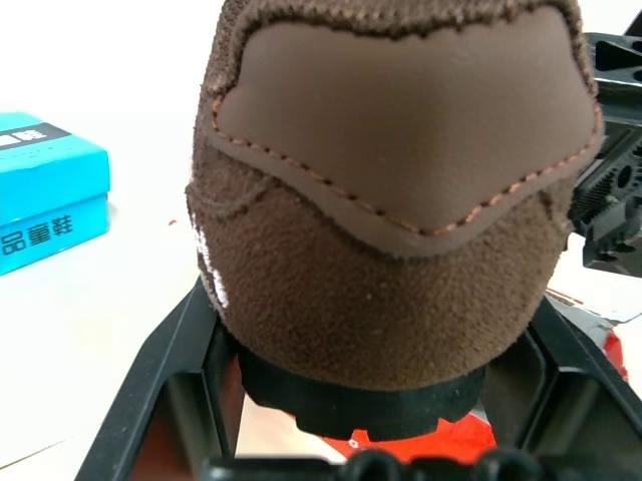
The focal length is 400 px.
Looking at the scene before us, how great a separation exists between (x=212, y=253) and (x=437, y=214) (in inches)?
1.34

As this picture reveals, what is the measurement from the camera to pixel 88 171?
339mm

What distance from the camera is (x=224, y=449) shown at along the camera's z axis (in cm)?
7.1

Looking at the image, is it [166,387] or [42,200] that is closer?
[166,387]

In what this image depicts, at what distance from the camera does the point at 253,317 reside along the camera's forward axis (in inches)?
2.39

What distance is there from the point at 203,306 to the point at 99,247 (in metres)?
0.346

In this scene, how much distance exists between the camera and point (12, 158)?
302mm

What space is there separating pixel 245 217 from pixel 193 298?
2.9 centimetres

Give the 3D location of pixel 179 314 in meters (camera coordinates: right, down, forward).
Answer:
(-0.027, 0.014, 0.074)

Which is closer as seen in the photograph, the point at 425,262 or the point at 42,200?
the point at 425,262

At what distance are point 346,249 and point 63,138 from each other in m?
0.388

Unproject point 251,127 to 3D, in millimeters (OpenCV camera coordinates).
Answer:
(-10, -16, 55)

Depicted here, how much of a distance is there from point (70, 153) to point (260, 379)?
33.6 centimetres

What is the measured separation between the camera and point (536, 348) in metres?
0.066

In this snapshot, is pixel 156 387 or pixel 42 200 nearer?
pixel 156 387

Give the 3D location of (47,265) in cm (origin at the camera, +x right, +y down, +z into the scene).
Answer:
(-23.4, 2.0, 33.5)

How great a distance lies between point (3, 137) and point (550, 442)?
0.427 meters

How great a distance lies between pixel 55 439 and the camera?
0.213 meters

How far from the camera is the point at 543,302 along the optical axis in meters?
0.076

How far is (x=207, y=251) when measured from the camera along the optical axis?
0.062 metres

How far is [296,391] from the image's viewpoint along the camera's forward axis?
0.070 m
